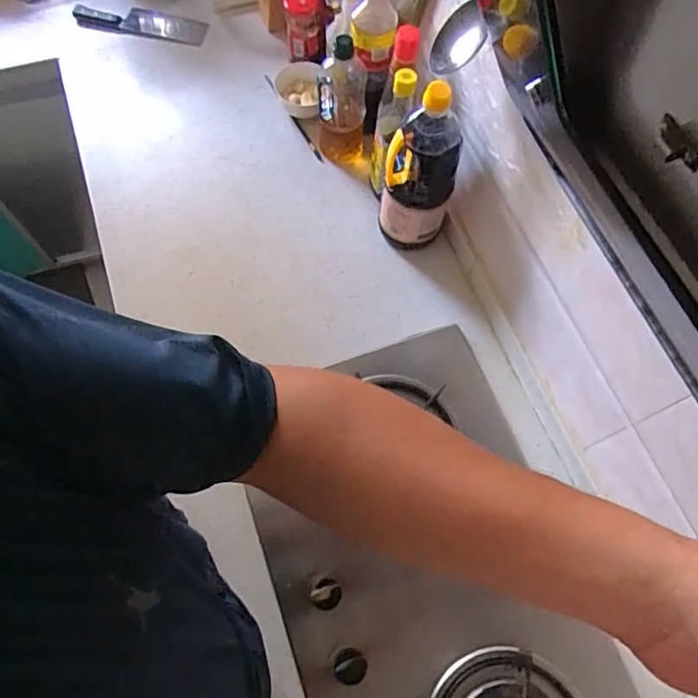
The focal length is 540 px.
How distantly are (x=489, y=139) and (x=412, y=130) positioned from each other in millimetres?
107

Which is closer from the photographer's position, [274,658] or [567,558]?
[567,558]

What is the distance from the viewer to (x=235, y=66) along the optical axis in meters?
1.098

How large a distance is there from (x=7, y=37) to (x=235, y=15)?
17.88 inches

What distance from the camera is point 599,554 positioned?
258 mm

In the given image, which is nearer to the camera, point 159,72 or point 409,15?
point 409,15

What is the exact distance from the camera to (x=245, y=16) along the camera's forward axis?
1139mm

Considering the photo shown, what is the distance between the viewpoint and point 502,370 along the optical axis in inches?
33.20

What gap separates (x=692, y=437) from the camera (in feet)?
1.837

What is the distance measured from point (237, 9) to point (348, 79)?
1.426ft

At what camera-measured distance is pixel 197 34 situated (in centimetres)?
115.0

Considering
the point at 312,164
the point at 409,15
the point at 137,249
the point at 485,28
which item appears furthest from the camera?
the point at 312,164

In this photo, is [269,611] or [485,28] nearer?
[485,28]

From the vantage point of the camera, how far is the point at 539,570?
10.80 inches

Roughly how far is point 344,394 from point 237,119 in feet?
2.884

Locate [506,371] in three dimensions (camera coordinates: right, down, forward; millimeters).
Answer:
(246, 36, 842)

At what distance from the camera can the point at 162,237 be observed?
930mm

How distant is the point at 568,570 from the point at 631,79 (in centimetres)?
32.3

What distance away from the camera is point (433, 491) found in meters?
0.293

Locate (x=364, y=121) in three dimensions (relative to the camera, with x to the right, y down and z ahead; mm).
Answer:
(29, -409, 969)

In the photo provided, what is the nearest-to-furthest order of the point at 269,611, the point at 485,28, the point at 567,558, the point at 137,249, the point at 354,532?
1. the point at 567,558
2. the point at 354,532
3. the point at 485,28
4. the point at 269,611
5. the point at 137,249

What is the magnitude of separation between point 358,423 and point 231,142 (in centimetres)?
86.2

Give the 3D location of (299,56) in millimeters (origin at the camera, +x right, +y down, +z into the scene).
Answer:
(-98, -579, 1066)
